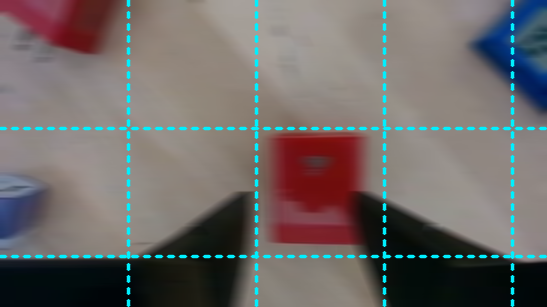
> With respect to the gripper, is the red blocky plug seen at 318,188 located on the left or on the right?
Right.
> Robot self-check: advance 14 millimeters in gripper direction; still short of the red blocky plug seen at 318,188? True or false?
True.
